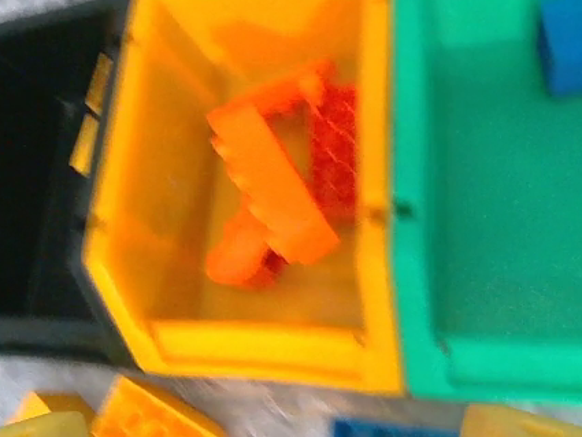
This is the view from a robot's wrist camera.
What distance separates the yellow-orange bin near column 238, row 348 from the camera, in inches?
That's 8.7 inches.
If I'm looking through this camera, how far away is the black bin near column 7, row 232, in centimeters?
Roughly 30.8 centimeters from the viewpoint.
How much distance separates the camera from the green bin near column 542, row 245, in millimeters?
The green bin near column 542, row 245 sits about 228 millimeters away.
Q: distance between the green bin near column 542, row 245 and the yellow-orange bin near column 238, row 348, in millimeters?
Roughly 135 millimeters.
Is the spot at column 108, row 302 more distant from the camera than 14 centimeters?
Yes
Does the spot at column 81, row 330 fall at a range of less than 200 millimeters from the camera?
No
